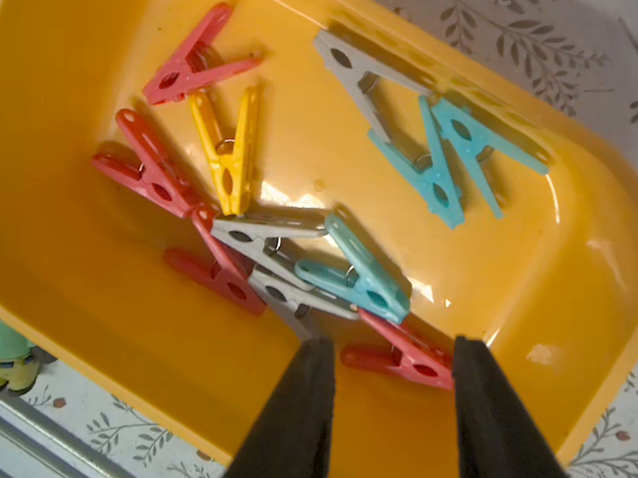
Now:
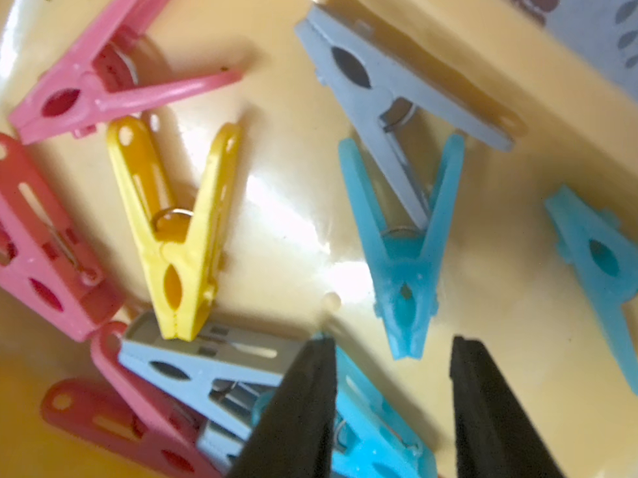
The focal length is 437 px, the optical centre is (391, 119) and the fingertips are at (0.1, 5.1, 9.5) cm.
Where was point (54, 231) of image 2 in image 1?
[162, 158]
